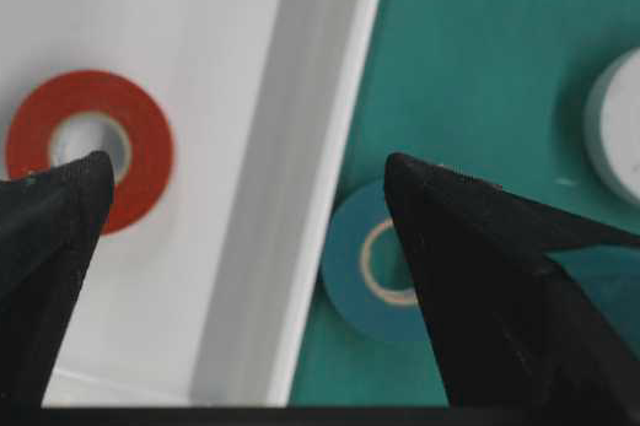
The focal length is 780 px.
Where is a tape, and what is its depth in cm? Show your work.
Location: (378, 311)
Endpoints: (344, 201), (385, 340)
Apparent size = sqrt((385 - 344)**2 + (340 - 201)**2) = 145 px
Physical size ~ 6.2 cm
Depth = focal length * physical size / apparent size = 780 * 6.2 / 145 = 33.4 cm
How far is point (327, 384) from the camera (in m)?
0.348
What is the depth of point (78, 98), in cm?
34.2
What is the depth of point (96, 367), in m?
0.357
